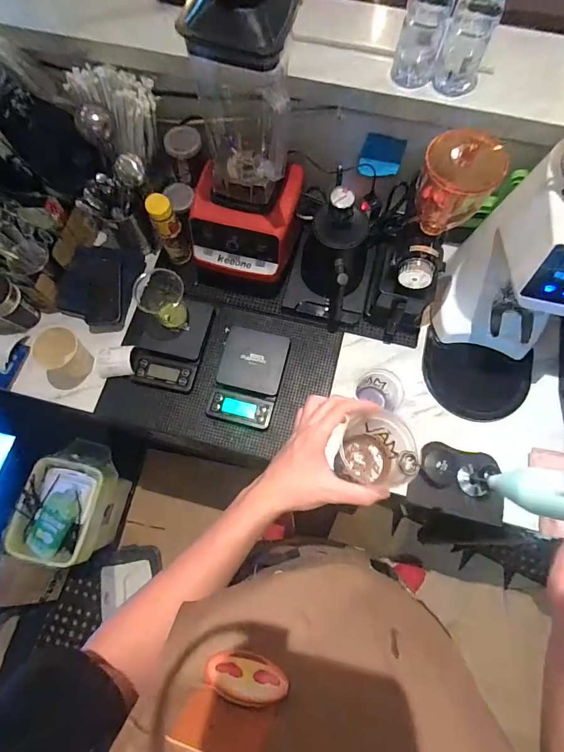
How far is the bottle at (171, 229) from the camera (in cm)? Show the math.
Opposite edges: (151, 193), (184, 264)
Real span ≈ 15.6 cm
Span in the image = √((184 - 151)² + (264 - 193)²) = 78 px
Focal length ≈ 380 px
Distance from the camera = focal length × real span / span in the image = 380 × 15.6 / 78 = 76.0 cm
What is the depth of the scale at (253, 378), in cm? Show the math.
Opposite edges: (260, 330), (235, 424)
Real span ≈ 19.1 cm
Span in the image = √((260 - 235)² + (424 - 330)²) = 97 px
Distance from the camera = focal length × real span / span in the image = 380 × 19.1 / 97 = 74.8 cm
